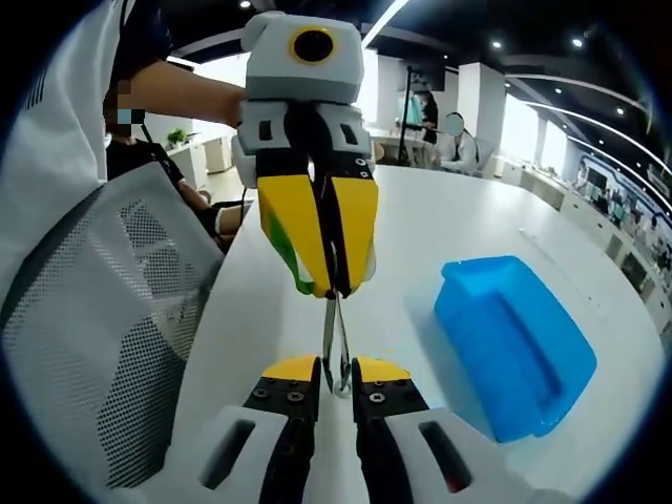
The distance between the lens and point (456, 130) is 66 inches.
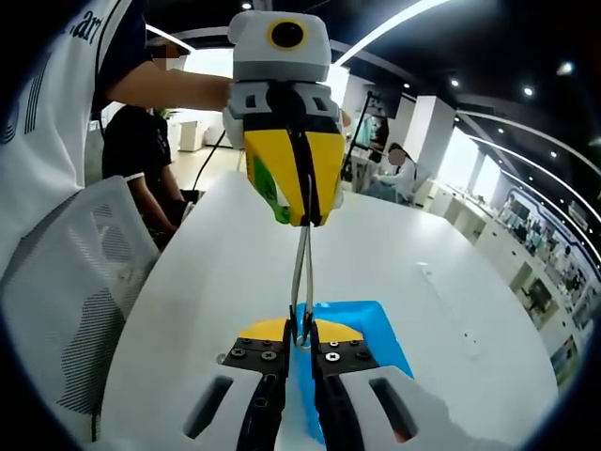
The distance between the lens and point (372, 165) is 89 inches.
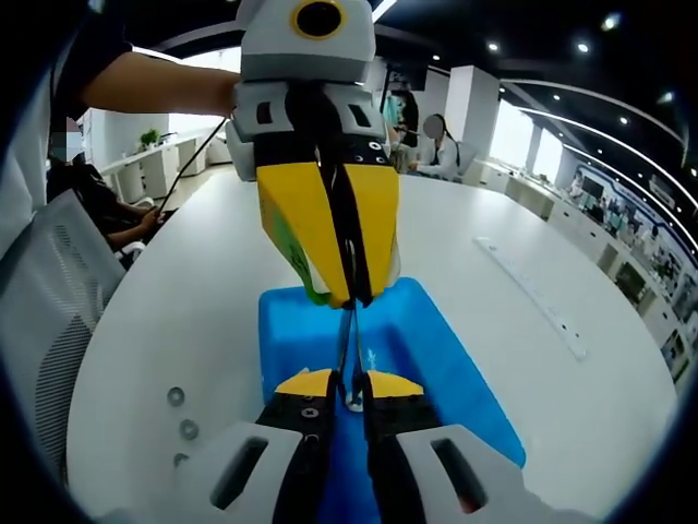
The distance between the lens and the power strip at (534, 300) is 10 inches.
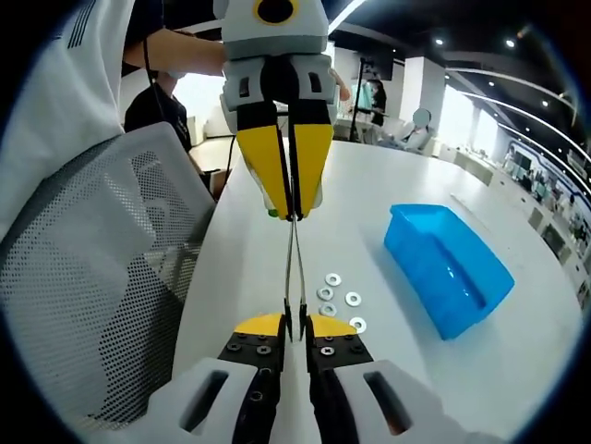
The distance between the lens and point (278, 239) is 9 inches.
